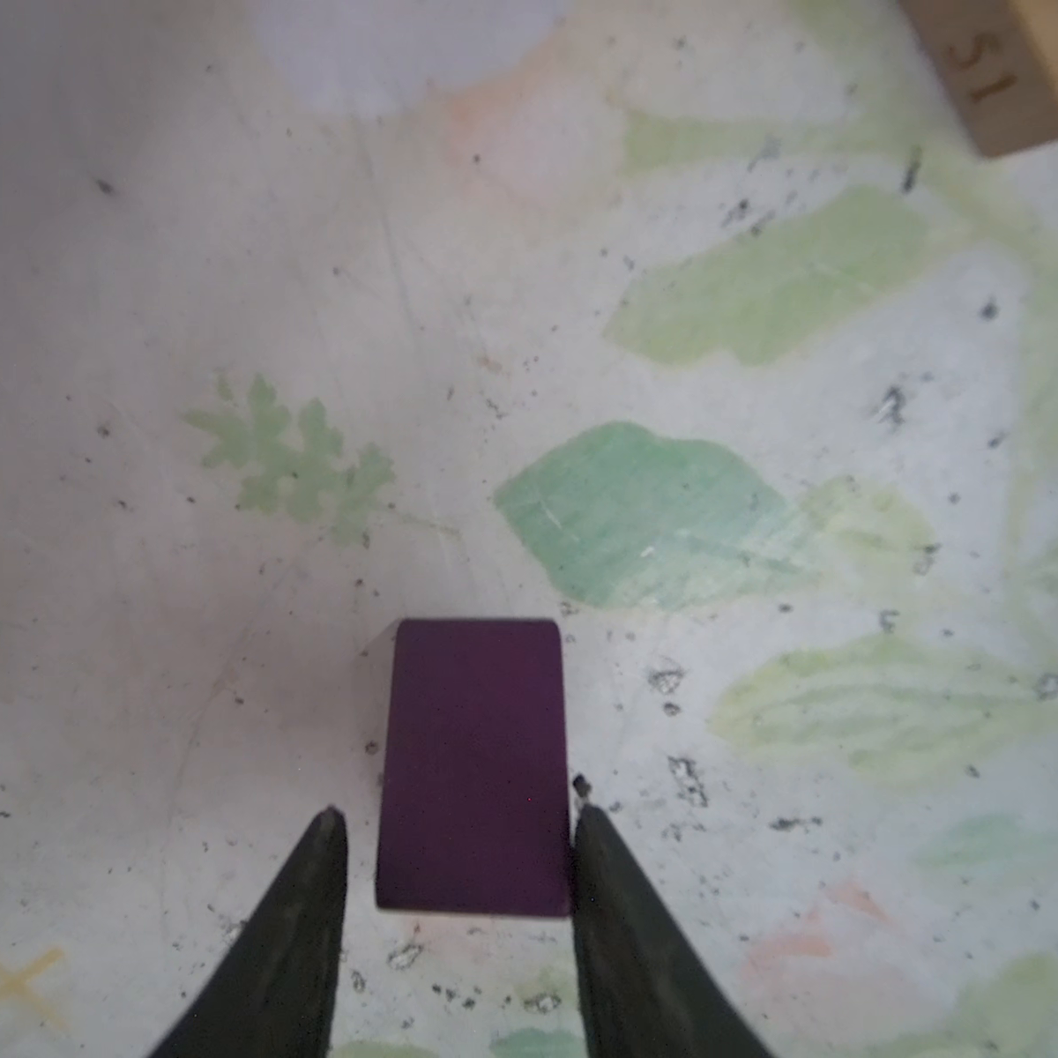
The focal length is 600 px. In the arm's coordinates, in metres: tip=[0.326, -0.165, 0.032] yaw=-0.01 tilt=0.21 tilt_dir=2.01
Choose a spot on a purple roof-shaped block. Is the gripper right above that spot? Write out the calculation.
Purple roof-shaped block: at (475, 760)
Where the gripper would land: (456, 853)
Error right in the picture ~ 0.003 m
Error up in the picture ~ 0.015 m
Picture right, in the arm's axes = (cos(yaw), sin(yaw)) = (cos(-0.01), sin(-0.01)) = (1.000, -0.010)
Picture up, in the arm's axes = (-sin(yaw), cos(yaw)) = (0.010, 1.000)
Move = error right * picture right + error up * picture up = 0.003 * (1.000, -0.010) + 0.015 * (0.010, 1.000) = (0.003, 0.015) m
Target = tip + move = (0.326, -0.165) + (0.003, 0.015) = (0.329, -0.150) m
Length of the move = sqrt(0.003**2 + 0.015**2) = 0.015 m
Lined up (within 0.02 m)? 0.015 < 0.02, so yes
